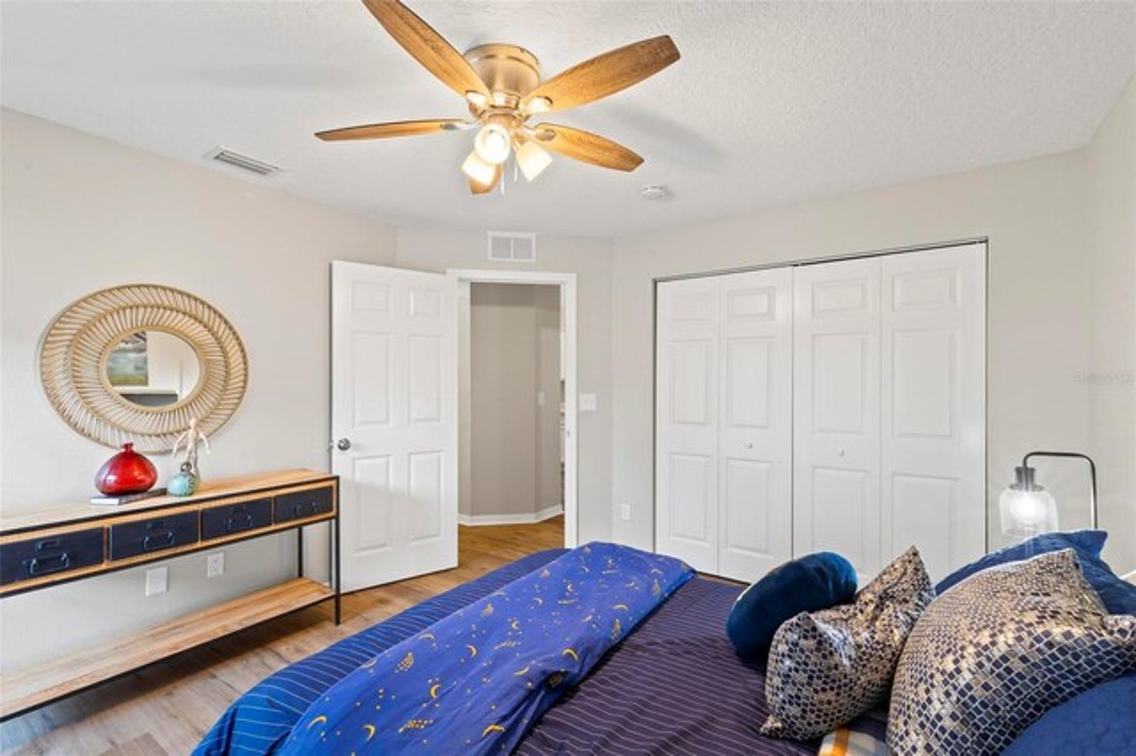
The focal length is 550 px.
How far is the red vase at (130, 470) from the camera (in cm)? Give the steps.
Endpoints: (95, 477), (157, 477)
True size ≈ 26.7 cm
Size in the image = 157 - 95 = 62 px
Distance = focal length · true size / size in the image = 550 · 26.7 / 62 = 236.9 cm
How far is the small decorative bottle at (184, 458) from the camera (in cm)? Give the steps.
Endpoints: (195, 419), (177, 497)
True size ≈ 36.2 cm
Size in the image = √((195 - 177)² + (497 - 419)²) = 80 px
Distance = focal length · true size / size in the image = 550 · 36.2 / 80 = 248.9 cm
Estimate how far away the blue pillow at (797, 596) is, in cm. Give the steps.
Endpoints: (729, 642), (848, 560)
True size ≈ 36.6 cm
Size in the image = √((848 - 729)² + (642 - 560)²) = 145 px
Distance = focal length · true size / size in the image = 550 · 36.6 / 145 = 138.8 cm
